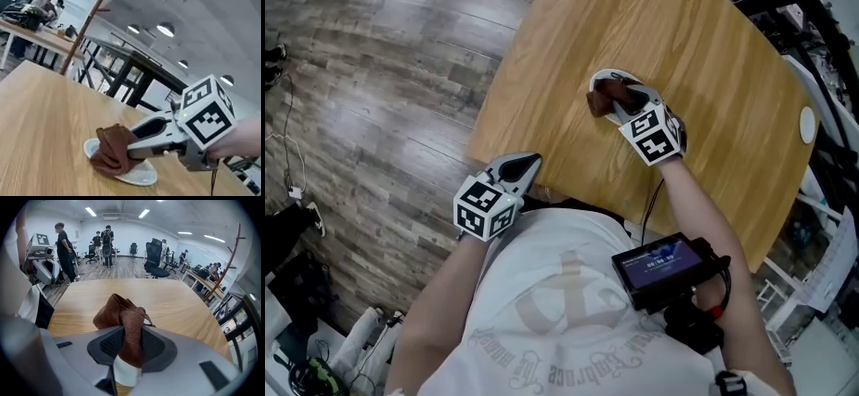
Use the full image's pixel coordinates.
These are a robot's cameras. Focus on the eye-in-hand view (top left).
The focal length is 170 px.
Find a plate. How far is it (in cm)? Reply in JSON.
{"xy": [146, 173], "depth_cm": 36.7}
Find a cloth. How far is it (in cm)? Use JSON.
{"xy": [111, 150], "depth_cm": 27.6}
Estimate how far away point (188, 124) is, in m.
0.230
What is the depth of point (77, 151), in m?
0.328
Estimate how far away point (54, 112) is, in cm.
40.4
